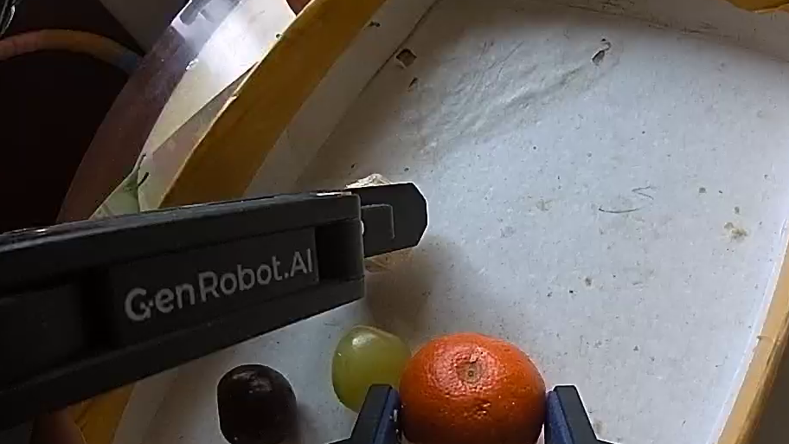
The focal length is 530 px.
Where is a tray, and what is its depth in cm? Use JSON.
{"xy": [611, 110], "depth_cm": 18.5}
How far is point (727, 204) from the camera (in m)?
0.155
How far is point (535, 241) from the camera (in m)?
0.171
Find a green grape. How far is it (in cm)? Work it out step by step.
Pixel: (370, 356)
Edges: (347, 407), (382, 330)
Size in pixels = sqrt((382 - 347)^2 + (407 - 330)^2) = 85 px
Physical size ≈ 2.5 cm
Depth = focal length * physical size / size in pixels = 530 * 2.5 / 85 = 15.6 cm
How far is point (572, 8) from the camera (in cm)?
21.0
